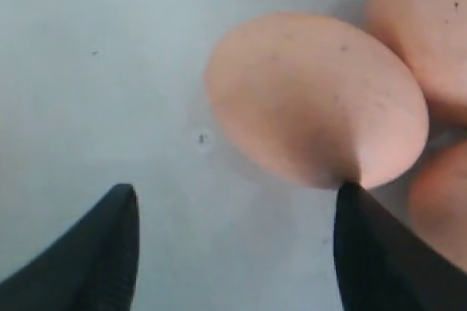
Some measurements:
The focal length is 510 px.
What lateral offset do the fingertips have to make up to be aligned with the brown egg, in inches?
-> 0.6 inches to the right
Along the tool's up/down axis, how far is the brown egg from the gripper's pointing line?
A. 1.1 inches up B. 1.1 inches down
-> A
